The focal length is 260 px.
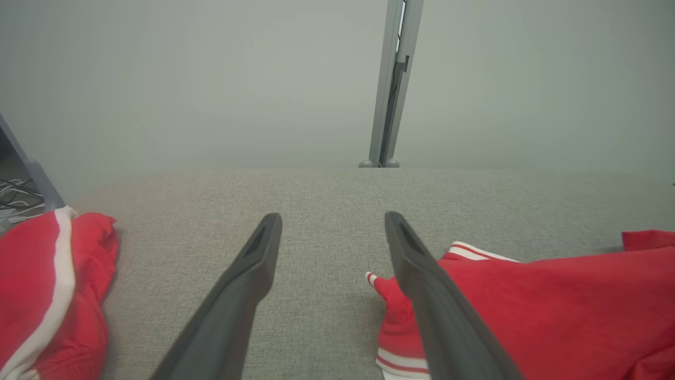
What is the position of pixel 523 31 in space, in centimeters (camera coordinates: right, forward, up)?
(41.8, 55.1, 38.0)

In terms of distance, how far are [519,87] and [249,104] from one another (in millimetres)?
670

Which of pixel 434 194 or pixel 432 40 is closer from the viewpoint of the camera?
pixel 434 194

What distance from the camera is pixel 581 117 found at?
0.662 m

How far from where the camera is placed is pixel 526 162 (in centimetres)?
74.5

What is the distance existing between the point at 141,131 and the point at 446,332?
84.3 cm

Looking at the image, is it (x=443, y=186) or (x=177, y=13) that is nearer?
(x=443, y=186)

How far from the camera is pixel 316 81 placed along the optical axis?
0.607 meters

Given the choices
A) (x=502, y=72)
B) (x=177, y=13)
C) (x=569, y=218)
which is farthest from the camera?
(x=502, y=72)

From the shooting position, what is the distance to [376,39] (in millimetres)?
558

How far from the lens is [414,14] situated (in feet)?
1.767

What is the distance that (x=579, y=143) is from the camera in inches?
27.81

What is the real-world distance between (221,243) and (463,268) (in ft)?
0.756

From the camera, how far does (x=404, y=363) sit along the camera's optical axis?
0.566ft

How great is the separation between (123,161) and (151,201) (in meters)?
0.539

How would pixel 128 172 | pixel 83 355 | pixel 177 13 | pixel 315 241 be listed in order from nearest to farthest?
pixel 83 355, pixel 315 241, pixel 177 13, pixel 128 172

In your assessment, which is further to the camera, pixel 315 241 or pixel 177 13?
pixel 177 13

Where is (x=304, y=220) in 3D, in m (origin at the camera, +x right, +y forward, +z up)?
(-0.038, 0.304, -0.021)

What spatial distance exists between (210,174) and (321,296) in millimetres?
301

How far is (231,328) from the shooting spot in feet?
0.203

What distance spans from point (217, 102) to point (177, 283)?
1.756 ft

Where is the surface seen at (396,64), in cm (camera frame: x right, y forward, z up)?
(14.0, 60.2, 32.5)

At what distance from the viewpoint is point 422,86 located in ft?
2.055
